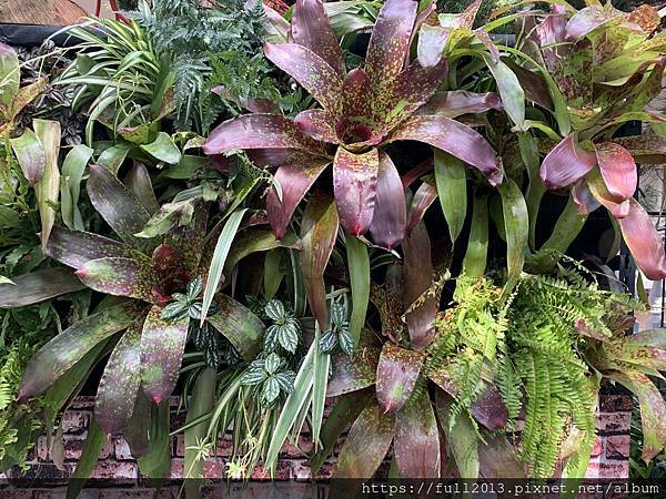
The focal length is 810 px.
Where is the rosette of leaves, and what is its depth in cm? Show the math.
Pixel: (140, 304)
Edges: (115, 430), (144, 169)
Size in the image = √((144 − 115)² + (430 − 169)²) = 263 px
Physical size ≈ 48.0 cm
Depth = focal length × physical size ÷ size in the image = 810 × 48.0 ÷ 263 = 147.8 cm
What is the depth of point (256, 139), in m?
1.433
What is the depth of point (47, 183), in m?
1.436
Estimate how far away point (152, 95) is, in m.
1.581
